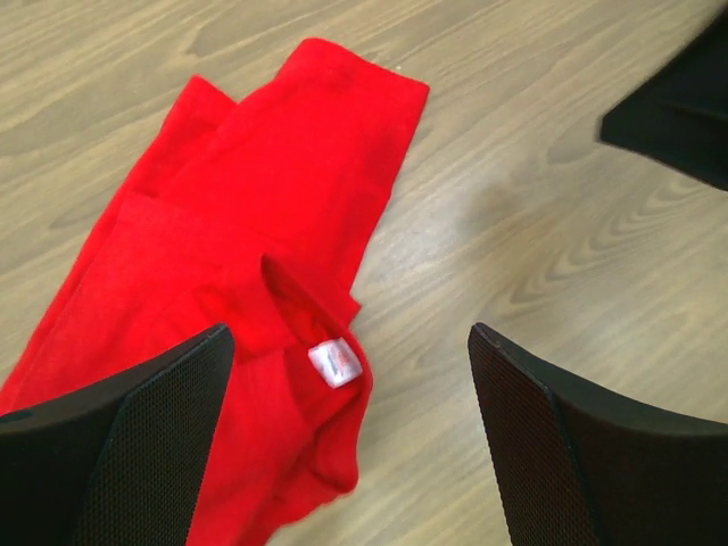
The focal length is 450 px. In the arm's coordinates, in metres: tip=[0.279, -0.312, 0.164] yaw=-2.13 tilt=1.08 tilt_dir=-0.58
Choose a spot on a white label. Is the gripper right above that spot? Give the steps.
White label: at (332, 357)
Spot straight below the gripper: (348, 352)
Gap right in the picture ≈ -0.010 m
Gap up in the picture ≈ -0.004 m
Picture right, in the arm's axes = (cos(yaw), sin(yaw)) = (cos(-2.13), sin(-2.13)) = (-0.531, -0.848)
Picture up, in the arm's axes = (-sin(yaw), cos(yaw)) = (0.848, -0.531)
Move = gap right × picture right + gap up × picture up = -0.010 × (-0.531, -0.848) + (-0.004) × (0.848, -0.531) = (0.002, 0.011) m
New position = tip + move = (0.279, -0.312) + (0.002, 0.011) = (0.281, -0.301) m
Length of the move = √(0.002² + 0.011²) = 0.011 m
Lined up (within 0.02 m)? 0.011 < 0.02, so yes
